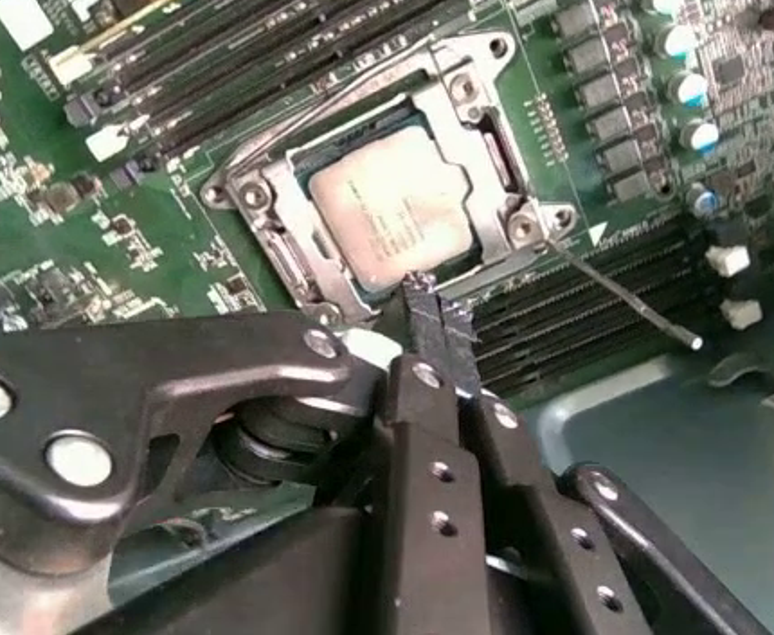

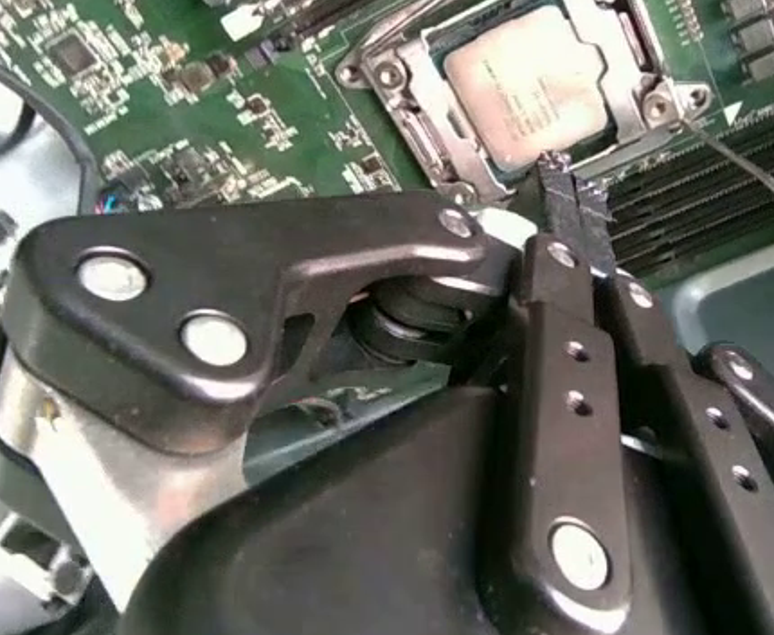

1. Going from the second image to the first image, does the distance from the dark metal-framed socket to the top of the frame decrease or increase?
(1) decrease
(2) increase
(2) increase
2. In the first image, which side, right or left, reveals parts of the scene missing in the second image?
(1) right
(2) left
(1) right
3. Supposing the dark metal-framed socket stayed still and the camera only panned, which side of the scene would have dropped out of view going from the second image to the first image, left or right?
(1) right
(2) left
(2) left
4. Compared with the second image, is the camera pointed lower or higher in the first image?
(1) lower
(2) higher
(2) higher
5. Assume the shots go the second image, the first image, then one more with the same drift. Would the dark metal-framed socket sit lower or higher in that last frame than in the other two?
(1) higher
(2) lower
(2) lower
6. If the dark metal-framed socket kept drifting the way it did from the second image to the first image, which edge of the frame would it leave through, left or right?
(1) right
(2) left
(2) left
